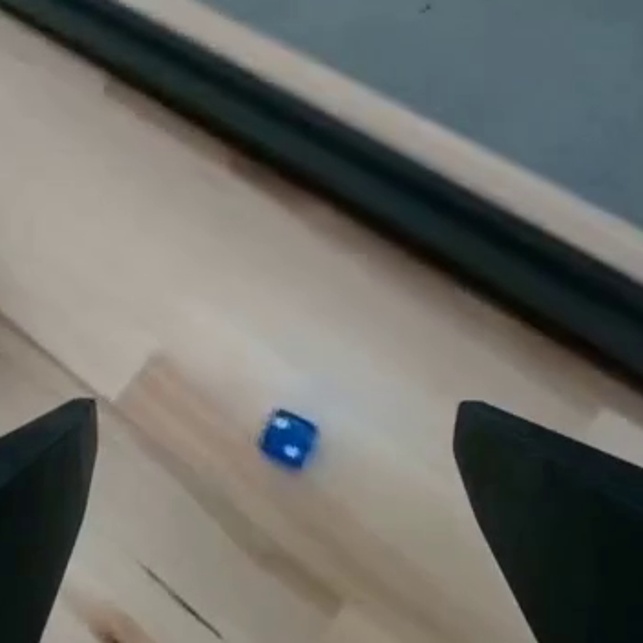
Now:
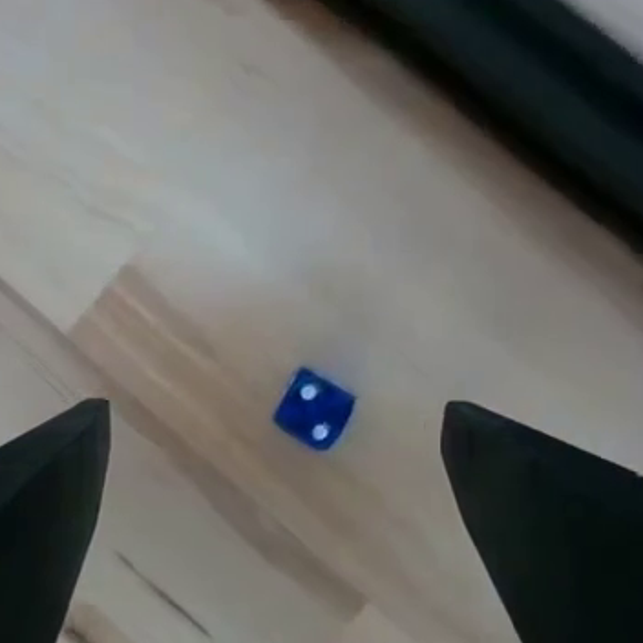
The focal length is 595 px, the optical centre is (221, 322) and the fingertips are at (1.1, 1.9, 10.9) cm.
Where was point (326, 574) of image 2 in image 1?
[310, 578]
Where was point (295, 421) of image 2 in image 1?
[274, 447]
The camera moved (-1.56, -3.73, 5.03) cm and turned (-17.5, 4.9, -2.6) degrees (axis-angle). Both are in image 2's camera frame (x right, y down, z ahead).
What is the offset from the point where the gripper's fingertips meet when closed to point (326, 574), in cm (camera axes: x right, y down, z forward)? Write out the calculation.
Same point in image 1: (310, 578)
Lens distortion: small
Without the rotation = (310, 578) rotated by (17.5, -4.9, 2.6) degrees = (247, 383)
Parallax in y = 383 - 574 = -191 px
Pixels from centre = 383 - 322 = 61 px
Depth = (focal length * move down - pixels from centre * move ahead) / parallax = (595 * (-3.73) - 61 * 5.03) / (-191) = (-2219.35 - 306.83) / (-191) = -2526.18 / (-191) = 13.2 cm
Right of the camera = (x - centre x) * depth / focal length = (326 - 221) * 13.2 / 595 = 2.3 cm
Down from the camera = (y - centre y) * depth / focal length = (574 - 322) * 13.2 / 595 = 5.6 cm
Offset = (right, down, depth) - fingertips = (2.3, 5.6, 13.2) - (1.1, 1.9, 10.9) = (1.2, 3.7, 2.3) cm
Would the fingertips close on that exact spot? no
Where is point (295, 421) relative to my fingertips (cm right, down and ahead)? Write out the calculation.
Same point in image 1: (274, 447)
Lens distortion: small
Without the rotation = (274, 447) rotated by (17.5, -4.9, 2.6) degrees = (221, 264)
Parallax in y = 264 - 421 = -157 px
Pixels from centre = 264 - 322 = -58 px
Depth = (focal length * move down - pixels from centre * move ahead) / parallax = (595 * (-3.73) - (-58) * 5.03) / (-157) = (-2219.35 - (-291.74)) / (-157) = -1927.61 / (-157) = 12.3 cm
Right of the camera = (x - centre x) * depth / focal length = (295 - 221) * 12.3 / 595 = 1.5 cm
Down from the camera = (y - centre y) * depth / focal length = (421 - 322) * 12.3 / 595 = 2.0 cm
Offset = (right, down, depth) - fingertips = (1.5, 2.0, 12.3) - (1.1, 1.9, 10.9) = (0.4, 0.1, 1.4) cm
Would the fingertips close on that exact spot? maybe
